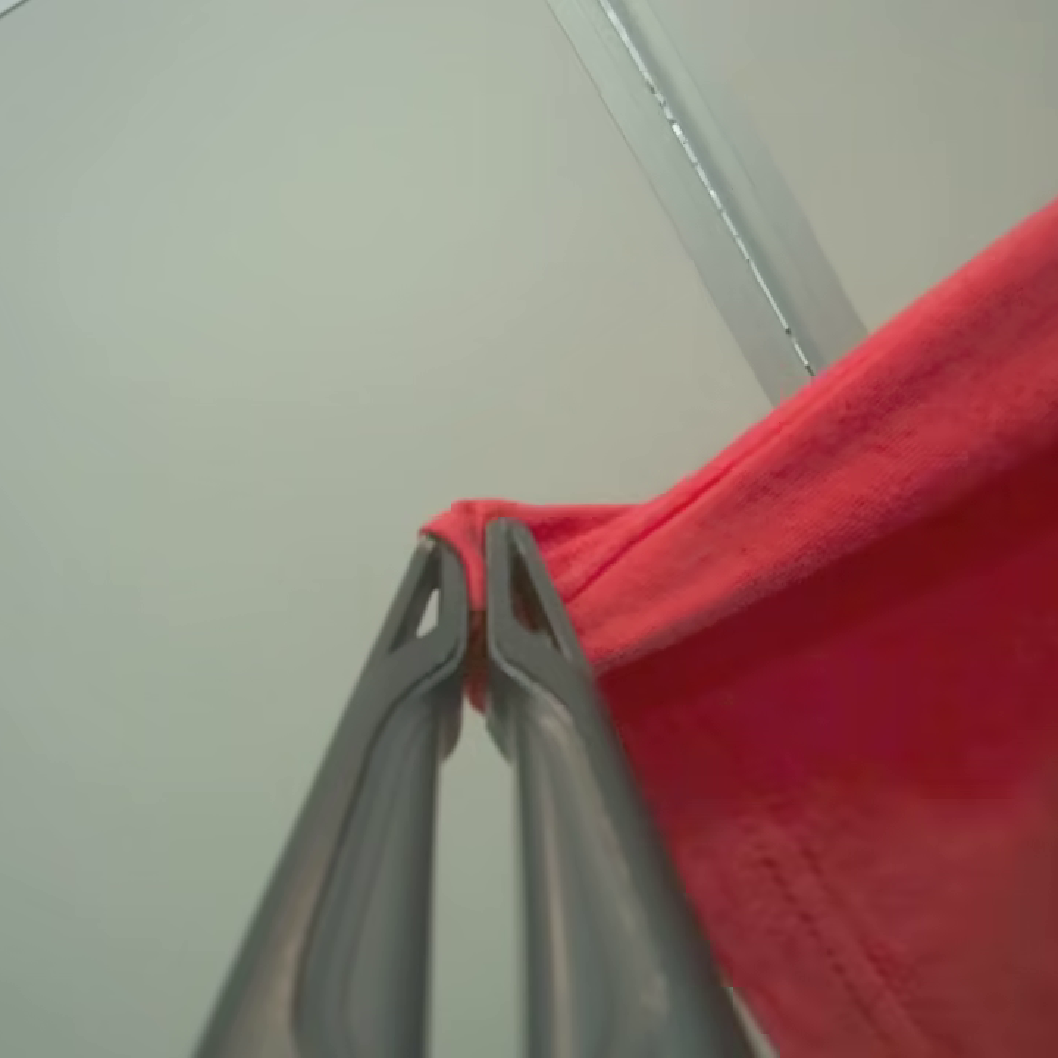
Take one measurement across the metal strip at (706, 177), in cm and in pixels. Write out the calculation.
True size ≈ 7.4 cm
Edge pixels: (662, 202), (761, 147)
Size in pixels = √((761 − 662)² + (202 − 147)²) = 113 px
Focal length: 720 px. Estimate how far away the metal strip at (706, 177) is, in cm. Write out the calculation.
Depth = focal length × true size ÷ size in pixels = 720 × 7.4 ÷ 113 = 47.2 cm
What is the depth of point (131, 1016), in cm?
47.4
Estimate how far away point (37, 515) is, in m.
0.488
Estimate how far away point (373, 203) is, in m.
0.481
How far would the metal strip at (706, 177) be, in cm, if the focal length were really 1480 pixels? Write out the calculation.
Depth = focal length × true size ÷ size in pixels = 1480 × 7.4 ÷ 113 = 96.9 cm
